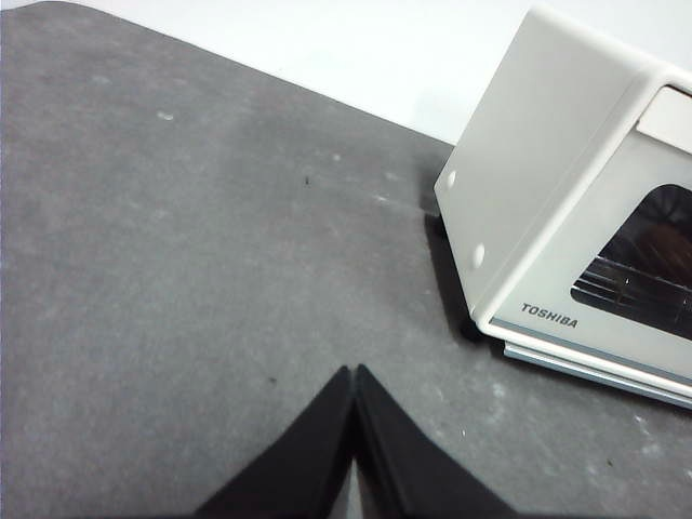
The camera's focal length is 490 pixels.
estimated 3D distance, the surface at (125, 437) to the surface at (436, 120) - 64 cm
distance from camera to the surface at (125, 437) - 21 cm
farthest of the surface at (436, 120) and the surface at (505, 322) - The surface at (436, 120)
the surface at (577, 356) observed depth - 34 cm
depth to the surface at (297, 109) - 63 cm
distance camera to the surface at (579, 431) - 33 cm
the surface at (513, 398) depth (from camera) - 33 cm
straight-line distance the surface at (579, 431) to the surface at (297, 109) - 48 cm
